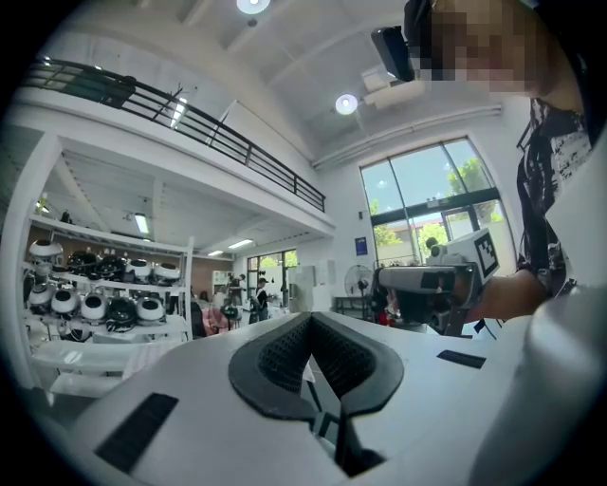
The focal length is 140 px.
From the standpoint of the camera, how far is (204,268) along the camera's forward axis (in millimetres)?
5466

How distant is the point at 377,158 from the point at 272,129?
3.177m

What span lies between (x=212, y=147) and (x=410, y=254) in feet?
15.008

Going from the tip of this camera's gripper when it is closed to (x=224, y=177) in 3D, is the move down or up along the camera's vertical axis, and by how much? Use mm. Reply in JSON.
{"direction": "up", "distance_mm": 945}

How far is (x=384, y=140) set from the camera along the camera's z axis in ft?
11.259

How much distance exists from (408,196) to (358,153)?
1978 millimetres

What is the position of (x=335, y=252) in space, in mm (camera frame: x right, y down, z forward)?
(820, 313, 4026)

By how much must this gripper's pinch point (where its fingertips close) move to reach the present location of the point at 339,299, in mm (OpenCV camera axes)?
(848, 1457, 3465)

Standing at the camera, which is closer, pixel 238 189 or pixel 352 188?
pixel 238 189

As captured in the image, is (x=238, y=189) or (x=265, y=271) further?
(x=265, y=271)

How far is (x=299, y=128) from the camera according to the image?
3760mm

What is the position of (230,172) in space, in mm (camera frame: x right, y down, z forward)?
(-1053, -975, 1765)

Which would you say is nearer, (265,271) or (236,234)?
(236,234)

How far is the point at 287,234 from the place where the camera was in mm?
4783

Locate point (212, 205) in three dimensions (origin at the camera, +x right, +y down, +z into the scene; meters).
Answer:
(-1.863, -0.728, 2.536)

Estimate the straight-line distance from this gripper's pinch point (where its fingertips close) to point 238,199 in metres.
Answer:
2.217

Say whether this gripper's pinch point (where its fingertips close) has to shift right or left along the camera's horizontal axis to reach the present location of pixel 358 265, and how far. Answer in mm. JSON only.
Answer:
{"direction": "right", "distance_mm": 1326}

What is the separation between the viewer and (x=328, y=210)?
14.427ft

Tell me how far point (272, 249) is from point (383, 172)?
466.1cm

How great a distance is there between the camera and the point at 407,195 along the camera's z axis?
3.320 metres

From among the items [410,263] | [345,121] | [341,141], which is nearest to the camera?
[410,263]

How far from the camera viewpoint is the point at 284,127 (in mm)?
3226

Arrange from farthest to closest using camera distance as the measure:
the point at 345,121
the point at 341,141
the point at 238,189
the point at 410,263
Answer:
the point at 341,141
the point at 345,121
the point at 410,263
the point at 238,189

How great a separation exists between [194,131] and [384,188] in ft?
14.888

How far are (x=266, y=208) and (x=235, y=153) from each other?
46.17 inches

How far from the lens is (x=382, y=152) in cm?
360.8

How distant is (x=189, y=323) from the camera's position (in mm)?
1182
